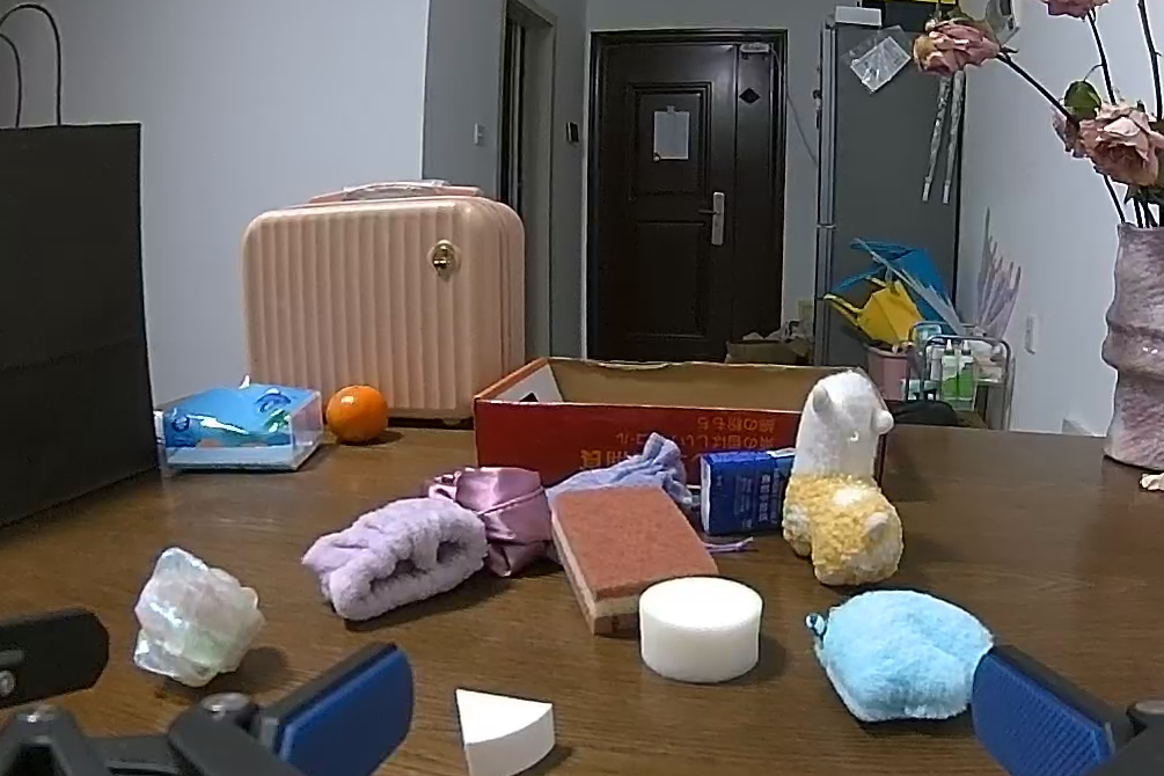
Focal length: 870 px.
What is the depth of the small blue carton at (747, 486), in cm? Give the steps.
Actual size ≈ 5.9 cm
Opposite edges: (747, 451), (747, 533)
Size in pixels = 533 - 451 = 82 px
Distance from the camera = focal length * actual size / size in pixels = 870 * 5.9 / 82 = 62.6 cm
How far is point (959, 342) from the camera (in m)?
2.371
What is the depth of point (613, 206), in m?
5.090
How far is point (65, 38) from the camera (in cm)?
290.5
